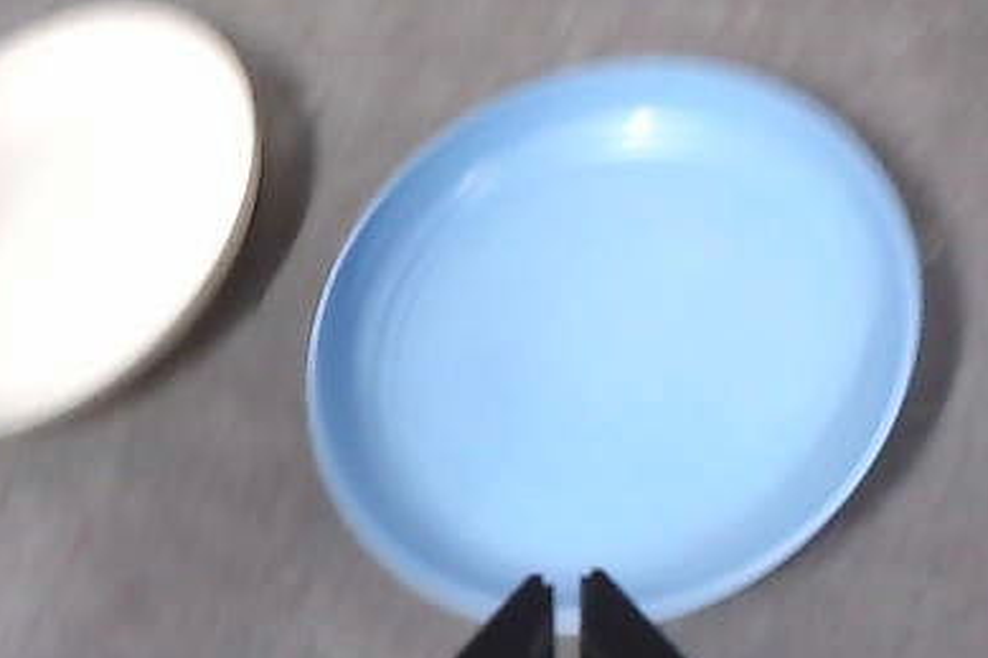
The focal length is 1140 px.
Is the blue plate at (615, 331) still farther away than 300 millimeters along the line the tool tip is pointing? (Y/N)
N

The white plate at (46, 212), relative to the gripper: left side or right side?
left

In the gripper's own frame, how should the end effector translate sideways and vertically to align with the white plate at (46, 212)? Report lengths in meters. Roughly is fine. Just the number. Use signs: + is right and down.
(-0.22, 0.06)

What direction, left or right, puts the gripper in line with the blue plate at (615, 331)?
right

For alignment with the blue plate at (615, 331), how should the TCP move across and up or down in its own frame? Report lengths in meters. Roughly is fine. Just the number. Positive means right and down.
(0.02, 0.06)

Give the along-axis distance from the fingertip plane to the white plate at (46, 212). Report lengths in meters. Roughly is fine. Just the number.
0.37

